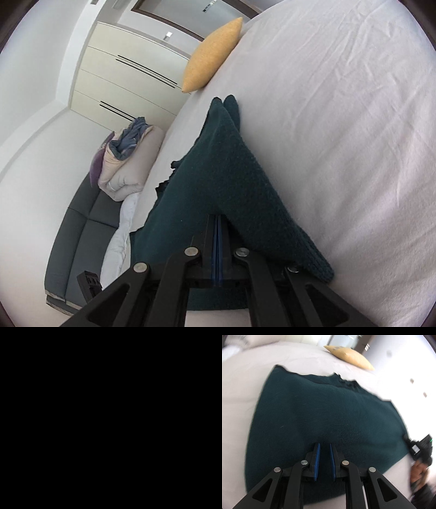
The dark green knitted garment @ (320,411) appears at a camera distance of 141 millimetres.
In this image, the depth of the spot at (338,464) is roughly 76 millimetres.
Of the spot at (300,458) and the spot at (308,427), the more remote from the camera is the spot at (308,427).
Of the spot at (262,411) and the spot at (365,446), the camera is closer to the spot at (262,411).
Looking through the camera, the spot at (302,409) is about 131 millimetres away.
